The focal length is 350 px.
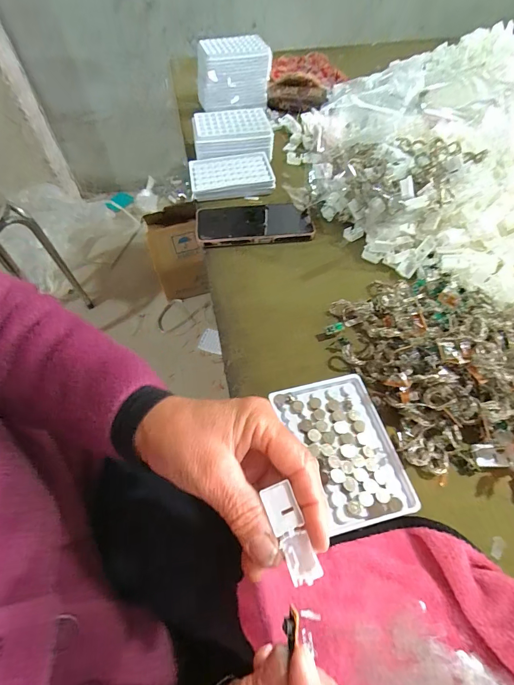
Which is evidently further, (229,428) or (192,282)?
(192,282)

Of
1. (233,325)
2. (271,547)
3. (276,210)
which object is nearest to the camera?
(271,547)

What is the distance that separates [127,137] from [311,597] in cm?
174.3

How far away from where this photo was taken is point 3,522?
0.24 meters

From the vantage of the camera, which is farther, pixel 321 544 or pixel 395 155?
pixel 395 155

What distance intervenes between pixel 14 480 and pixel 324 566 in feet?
0.79

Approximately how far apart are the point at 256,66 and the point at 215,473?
76.9 centimetres

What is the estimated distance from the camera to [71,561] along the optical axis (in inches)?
11.92

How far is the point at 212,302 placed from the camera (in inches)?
52.72

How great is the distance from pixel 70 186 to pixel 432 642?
1894 millimetres

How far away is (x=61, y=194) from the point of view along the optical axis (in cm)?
150.4

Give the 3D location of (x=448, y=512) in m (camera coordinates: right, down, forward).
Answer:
(0.164, 0.146, 0.300)

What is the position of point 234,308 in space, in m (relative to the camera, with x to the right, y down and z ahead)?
(-0.028, -0.041, 0.432)

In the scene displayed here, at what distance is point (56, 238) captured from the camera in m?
1.36

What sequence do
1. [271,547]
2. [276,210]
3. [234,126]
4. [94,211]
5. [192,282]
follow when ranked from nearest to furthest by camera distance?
[271,547] → [234,126] → [276,210] → [192,282] → [94,211]

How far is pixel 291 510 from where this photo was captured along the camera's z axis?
0.706ft

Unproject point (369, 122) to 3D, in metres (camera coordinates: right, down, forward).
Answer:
(0.183, -0.358, 0.570)

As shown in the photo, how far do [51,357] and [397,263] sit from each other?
40.3 cm

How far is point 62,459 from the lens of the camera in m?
0.35

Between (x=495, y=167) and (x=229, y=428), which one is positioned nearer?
(x=229, y=428)

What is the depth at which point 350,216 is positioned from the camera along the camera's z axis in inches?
19.64

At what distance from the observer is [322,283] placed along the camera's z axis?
0.46 metres

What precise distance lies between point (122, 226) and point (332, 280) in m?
1.46
